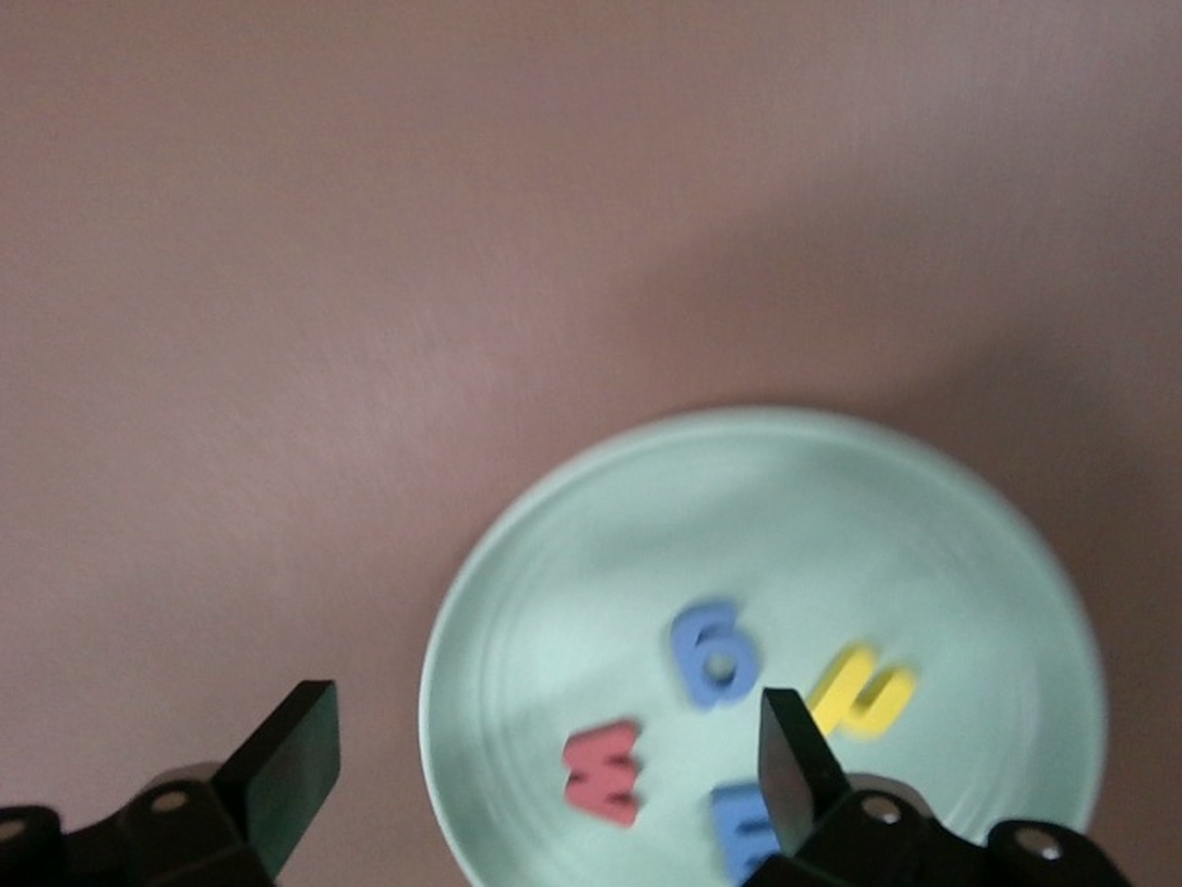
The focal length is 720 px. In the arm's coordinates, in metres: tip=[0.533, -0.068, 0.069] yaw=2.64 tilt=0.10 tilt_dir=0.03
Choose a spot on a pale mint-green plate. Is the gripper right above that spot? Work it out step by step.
Pale mint-green plate: pixel (887, 499)
Where the gripper would land: (582, 612)
Offset right in the image ≈ 0.094 m
Offset up in the image ≈ 0.038 m
Image right, in the arm's axes = (cos(yaw), sin(yaw)) = (cos(2.64), sin(2.64)) = (-0.877, 0.481)
Image up, in the arm's axes = (-sin(yaw), cos(yaw)) = (-0.481, -0.877)
Move = offset right · image right + offset up · image up = 0.094 · (-0.877, 0.481) + 0.038 · (-0.481, -0.877) = (-0.101, 0.012) m
Goal = tip + move = (0.533, -0.068) + (-0.101, 0.012) = (0.432, -0.056) m
Length of the move = √((-0.101)² + 0.012²) = 0.102 m
Lined up (within 0.02 m)? 0.102 ≥ 0.02, so no
